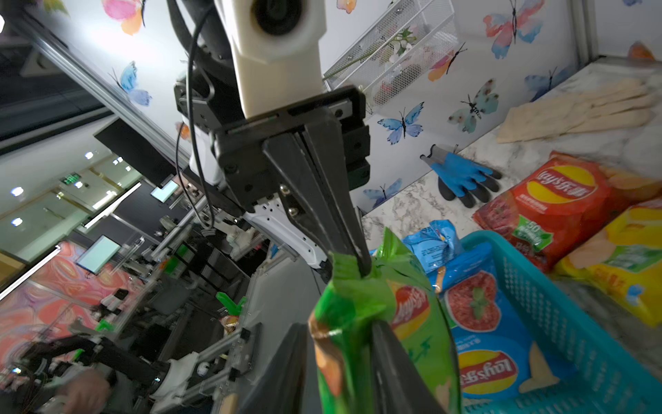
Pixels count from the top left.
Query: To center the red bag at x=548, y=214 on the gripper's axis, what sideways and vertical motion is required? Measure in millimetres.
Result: Right: 333 mm, then down: 85 mm.
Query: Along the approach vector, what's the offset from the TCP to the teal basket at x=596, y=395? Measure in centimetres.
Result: 8.7 cm.
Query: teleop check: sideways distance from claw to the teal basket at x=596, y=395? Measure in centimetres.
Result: Right: 30.3 cm.
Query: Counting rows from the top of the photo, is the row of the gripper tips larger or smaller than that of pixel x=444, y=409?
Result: Smaller.
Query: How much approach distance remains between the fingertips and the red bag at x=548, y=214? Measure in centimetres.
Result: 25.6 cm.
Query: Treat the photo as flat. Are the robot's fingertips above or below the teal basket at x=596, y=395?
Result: Above.
